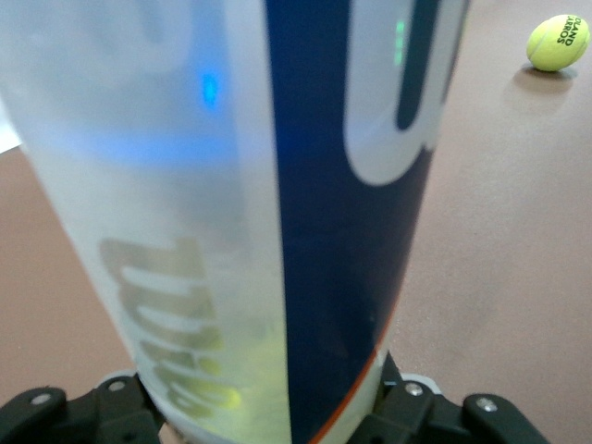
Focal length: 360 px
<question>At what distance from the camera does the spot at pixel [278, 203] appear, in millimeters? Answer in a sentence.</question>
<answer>The camera sees the spot at pixel [278, 203] at a depth of 57 mm.</answer>
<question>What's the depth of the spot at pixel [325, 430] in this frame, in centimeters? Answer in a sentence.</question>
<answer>The range from the camera to the spot at pixel [325, 430] is 9.2 cm.</answer>
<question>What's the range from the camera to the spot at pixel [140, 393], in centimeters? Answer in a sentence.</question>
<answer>In this image, the depth of the spot at pixel [140, 393] is roughly 10.7 cm.</answer>
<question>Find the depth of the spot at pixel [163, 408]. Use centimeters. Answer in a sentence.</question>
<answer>The depth of the spot at pixel [163, 408] is 10.0 cm.</answer>
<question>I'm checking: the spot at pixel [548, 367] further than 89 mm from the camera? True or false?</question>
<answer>true</answer>
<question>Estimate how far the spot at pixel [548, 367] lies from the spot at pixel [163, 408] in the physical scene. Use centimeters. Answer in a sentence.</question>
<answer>The real-world distance between the spot at pixel [163, 408] and the spot at pixel [548, 367] is approximately 20.3 cm.</answer>
